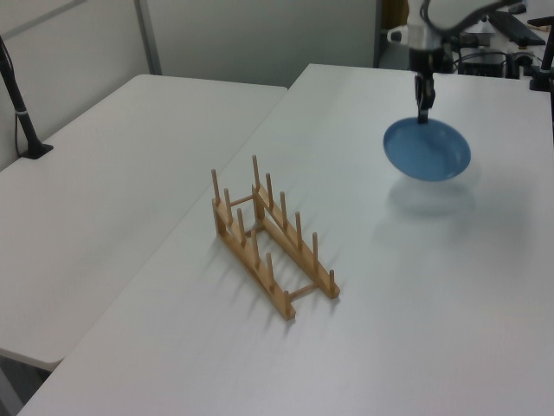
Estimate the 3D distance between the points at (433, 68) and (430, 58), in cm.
2.4
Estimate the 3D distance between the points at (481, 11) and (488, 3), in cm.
1.9
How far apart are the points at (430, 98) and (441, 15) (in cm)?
22.7
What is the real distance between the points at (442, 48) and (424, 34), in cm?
7.4
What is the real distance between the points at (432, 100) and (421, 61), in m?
0.09
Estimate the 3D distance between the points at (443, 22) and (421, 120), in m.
0.30
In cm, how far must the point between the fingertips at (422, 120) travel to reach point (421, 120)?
1.5
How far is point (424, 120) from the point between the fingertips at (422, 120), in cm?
1.6
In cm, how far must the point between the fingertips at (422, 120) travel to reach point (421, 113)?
2.5
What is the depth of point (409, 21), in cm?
113.0
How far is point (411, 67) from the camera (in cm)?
117.9
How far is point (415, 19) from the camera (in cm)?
111.1
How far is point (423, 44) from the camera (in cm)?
112.6
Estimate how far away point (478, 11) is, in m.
0.95
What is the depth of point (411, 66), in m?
1.18
